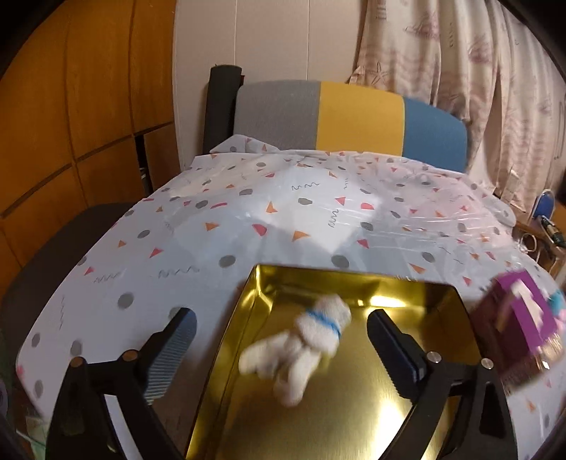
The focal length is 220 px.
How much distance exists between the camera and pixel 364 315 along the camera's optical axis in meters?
0.263

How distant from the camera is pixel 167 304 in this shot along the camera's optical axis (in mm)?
270

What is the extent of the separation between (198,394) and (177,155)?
56.45 inches

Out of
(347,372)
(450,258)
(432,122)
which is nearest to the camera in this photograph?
(347,372)

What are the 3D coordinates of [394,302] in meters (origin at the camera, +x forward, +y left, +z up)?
(0.268, -0.157, -0.076)

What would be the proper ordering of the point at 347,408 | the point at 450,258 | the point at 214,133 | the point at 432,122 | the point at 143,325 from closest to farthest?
1. the point at 347,408
2. the point at 143,325
3. the point at 450,258
4. the point at 432,122
5. the point at 214,133

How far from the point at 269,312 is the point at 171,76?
4.794ft

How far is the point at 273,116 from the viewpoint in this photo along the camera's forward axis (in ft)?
2.719

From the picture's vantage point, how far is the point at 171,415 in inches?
6.03

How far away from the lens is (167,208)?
19.17 inches

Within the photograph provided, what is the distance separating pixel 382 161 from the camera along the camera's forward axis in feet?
2.509

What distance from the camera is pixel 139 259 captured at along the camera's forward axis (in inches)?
13.34

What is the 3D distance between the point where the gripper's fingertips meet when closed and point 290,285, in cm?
15.4

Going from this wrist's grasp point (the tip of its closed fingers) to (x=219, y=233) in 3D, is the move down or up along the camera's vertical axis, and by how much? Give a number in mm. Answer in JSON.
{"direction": "up", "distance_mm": 61}

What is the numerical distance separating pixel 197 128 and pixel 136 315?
1.258m

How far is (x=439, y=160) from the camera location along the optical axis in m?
0.748

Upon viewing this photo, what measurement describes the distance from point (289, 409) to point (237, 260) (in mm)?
234

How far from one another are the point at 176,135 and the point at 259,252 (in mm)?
1269

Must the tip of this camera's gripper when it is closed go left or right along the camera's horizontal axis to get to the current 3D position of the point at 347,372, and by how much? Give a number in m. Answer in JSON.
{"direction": "right", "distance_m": 0.073}

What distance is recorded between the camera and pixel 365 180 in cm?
64.4

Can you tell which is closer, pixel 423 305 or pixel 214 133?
pixel 423 305

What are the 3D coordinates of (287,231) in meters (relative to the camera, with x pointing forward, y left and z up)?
(0.387, -0.012, 0.029)

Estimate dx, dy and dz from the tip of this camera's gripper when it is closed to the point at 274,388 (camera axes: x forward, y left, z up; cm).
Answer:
(5.7, 0.7, -10.8)

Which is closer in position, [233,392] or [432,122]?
[233,392]

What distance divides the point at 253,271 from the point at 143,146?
111.1 cm

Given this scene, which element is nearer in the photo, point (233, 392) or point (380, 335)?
point (380, 335)

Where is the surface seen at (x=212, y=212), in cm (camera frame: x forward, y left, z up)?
(42.5, 14.1, 7.2)
